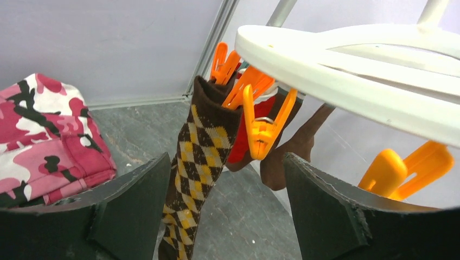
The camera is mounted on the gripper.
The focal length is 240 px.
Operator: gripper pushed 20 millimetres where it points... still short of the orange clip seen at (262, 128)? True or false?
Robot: true
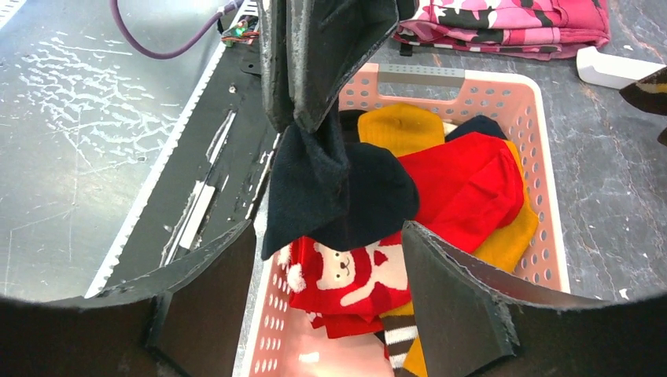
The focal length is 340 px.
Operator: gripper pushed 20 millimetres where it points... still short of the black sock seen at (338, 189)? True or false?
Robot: false
